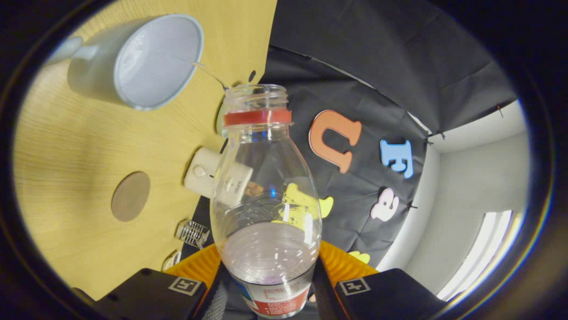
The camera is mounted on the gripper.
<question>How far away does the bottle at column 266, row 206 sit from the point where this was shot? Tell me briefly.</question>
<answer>83 mm, roughly.</answer>
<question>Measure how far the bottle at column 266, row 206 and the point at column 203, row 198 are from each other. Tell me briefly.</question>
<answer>My estimate is 747 mm.</answer>
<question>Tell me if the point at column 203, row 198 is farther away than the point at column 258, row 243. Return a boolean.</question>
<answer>true</answer>
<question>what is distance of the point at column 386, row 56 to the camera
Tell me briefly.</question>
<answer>665 mm.</answer>
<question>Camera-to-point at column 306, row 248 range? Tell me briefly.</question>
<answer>Maybe 87 mm.</answer>
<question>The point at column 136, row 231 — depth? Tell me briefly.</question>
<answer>About 298 mm.</answer>
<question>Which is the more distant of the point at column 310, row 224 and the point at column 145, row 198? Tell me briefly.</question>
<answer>The more distant is the point at column 145, row 198.</answer>
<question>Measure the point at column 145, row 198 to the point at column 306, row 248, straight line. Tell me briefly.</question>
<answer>Looks like 421 mm.</answer>
